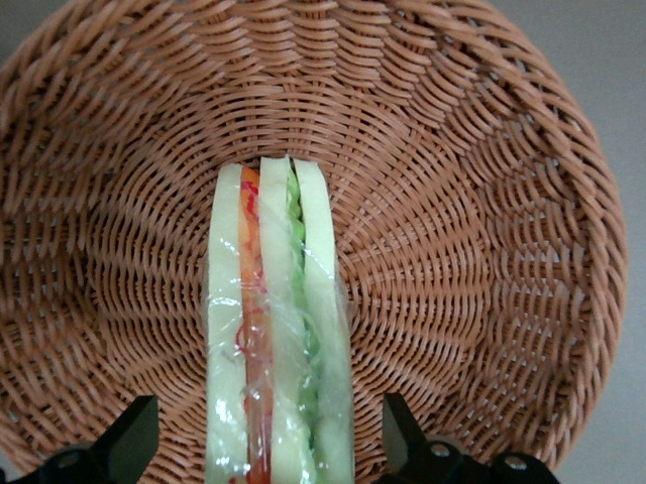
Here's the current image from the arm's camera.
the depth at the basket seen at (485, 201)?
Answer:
19.7 cm.
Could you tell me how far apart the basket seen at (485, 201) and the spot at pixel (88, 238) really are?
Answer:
20.6 cm.
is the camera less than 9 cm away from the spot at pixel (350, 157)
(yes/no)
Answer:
No.
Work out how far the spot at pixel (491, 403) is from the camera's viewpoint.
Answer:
20.5 cm.
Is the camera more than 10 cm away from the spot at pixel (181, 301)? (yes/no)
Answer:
Yes.
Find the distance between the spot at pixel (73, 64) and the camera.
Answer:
15.4 cm.
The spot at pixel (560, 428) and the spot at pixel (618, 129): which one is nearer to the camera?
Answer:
The spot at pixel (560, 428).
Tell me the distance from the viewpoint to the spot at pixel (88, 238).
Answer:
20.3 cm.
